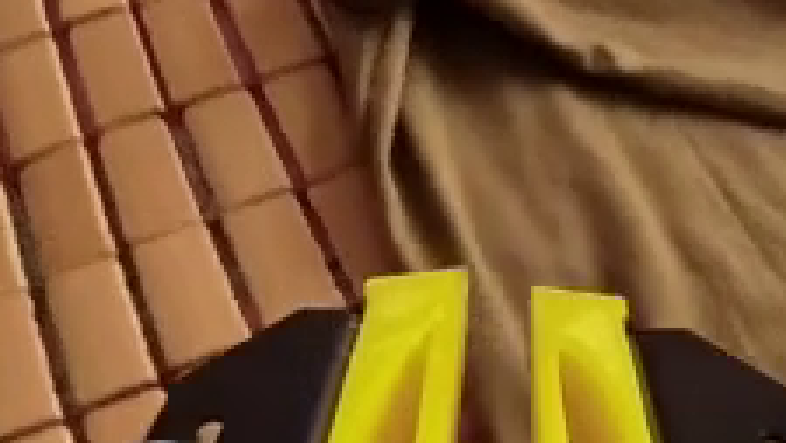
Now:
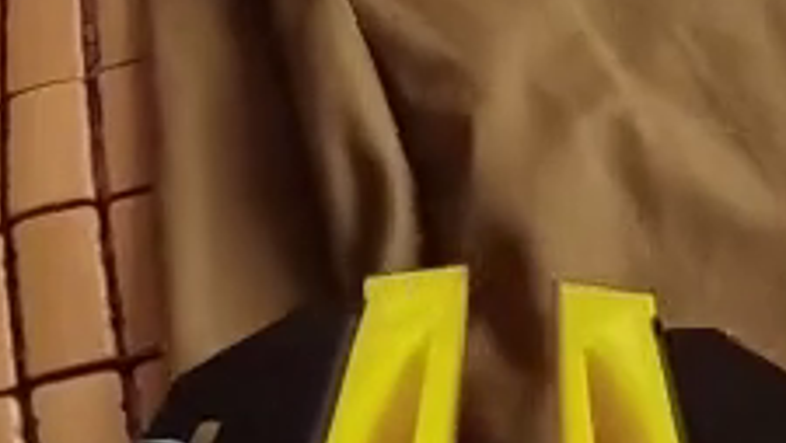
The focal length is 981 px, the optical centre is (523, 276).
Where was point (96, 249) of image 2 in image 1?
hidden
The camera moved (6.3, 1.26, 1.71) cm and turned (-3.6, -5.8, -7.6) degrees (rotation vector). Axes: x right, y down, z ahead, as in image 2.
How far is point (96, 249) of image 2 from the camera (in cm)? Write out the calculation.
Same point in image 1: hidden, so can't triangulate
Depth by eye: about 22.3 cm
